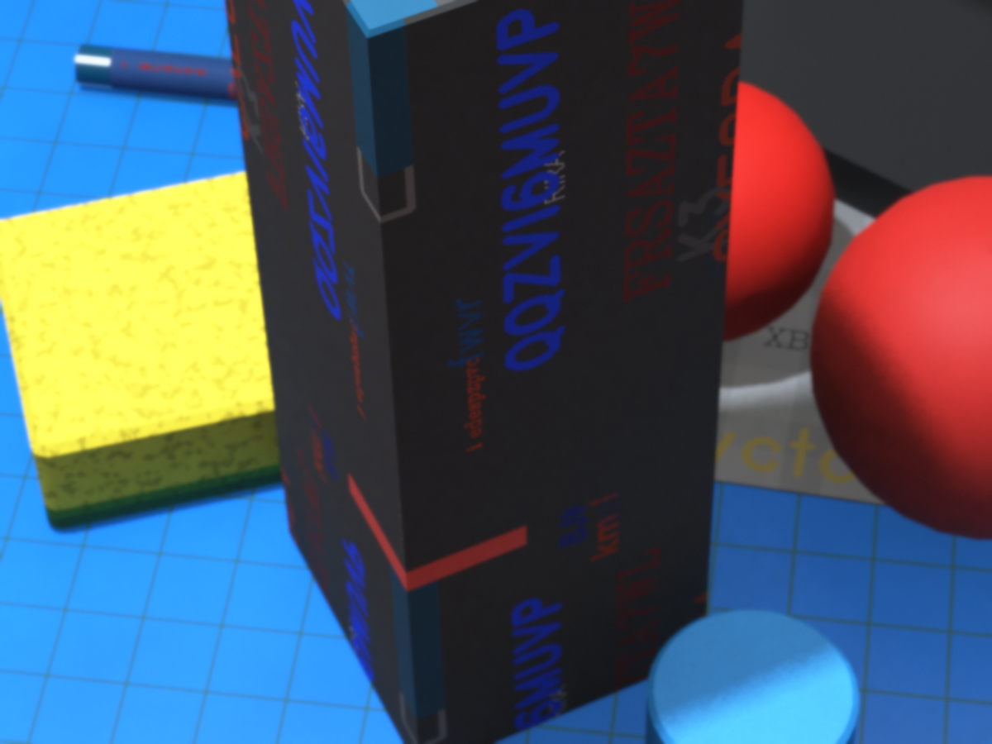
How distant is the battery at (x=155, y=72) from point (x=252, y=202)?
[A] 179mm
[B] 88mm
-> A
Is point (x=252, y=202) nearer to the point the photo was taken from than the battery at (x=155, y=72)?
[A] Yes
[B] No
-> A
Point (x=627, y=532) — depth?
[A] 1254mm
[B] 409mm
[C] 863mm
[D] 594mm
-> D
Estimate the true distance between point (x=627, y=532) and point (x=520, y=416).
[A] 33mm
[B] 55mm
-> B
